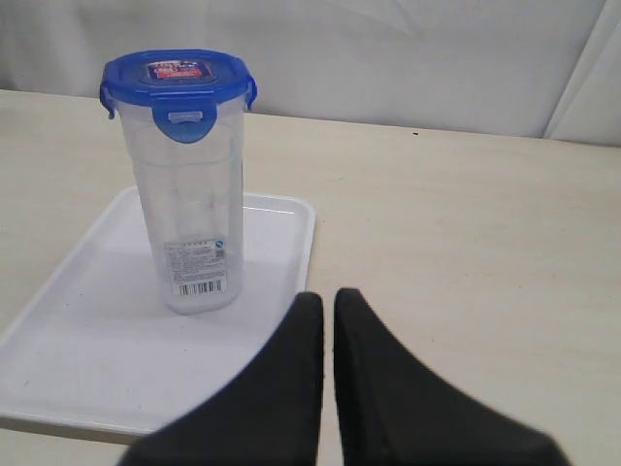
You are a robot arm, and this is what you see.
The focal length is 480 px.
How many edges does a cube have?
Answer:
A cube has 12 edges.
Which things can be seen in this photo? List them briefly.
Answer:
Clear container with blue lid, white tray, light tabletop, black gripper fingers
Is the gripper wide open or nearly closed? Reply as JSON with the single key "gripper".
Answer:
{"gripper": "nearly closed"}
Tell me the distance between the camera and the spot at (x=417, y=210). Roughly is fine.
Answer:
Close to 50 cm.
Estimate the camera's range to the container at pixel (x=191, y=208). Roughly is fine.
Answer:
31 cm from the camera.
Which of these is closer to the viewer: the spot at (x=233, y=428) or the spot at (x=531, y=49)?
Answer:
It's the spot at (x=233, y=428).
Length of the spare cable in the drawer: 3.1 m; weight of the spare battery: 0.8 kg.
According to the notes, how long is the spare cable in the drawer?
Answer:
3.1 m
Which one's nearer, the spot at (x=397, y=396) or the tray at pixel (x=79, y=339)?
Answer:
Looks like the spot at (x=397, y=396).
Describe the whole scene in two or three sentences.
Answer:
A tall clear plastic container with a blue lid stands on a white tray at the left of a light-coloured tabletop. Two dark gripper fingers reach in from the bottom of the view, and the right side of the table is empty. A pale grey-white surface rises behind the table.
